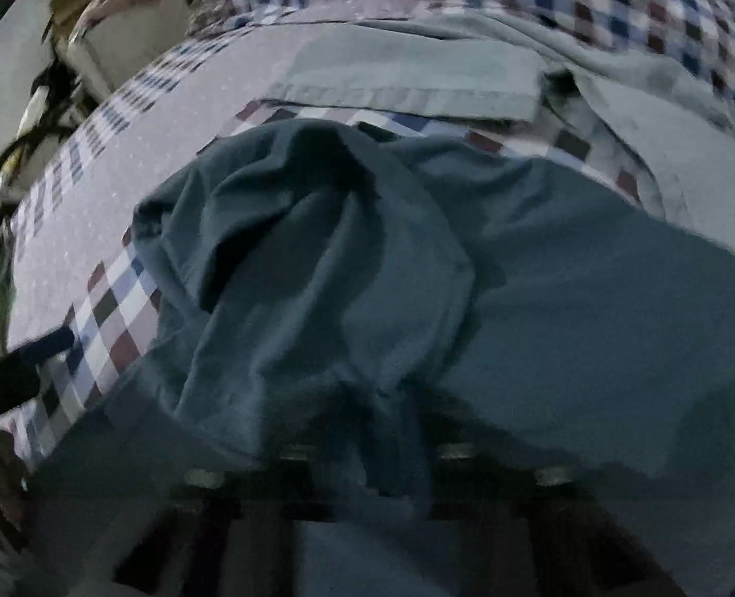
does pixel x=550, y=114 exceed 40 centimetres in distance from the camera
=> No.
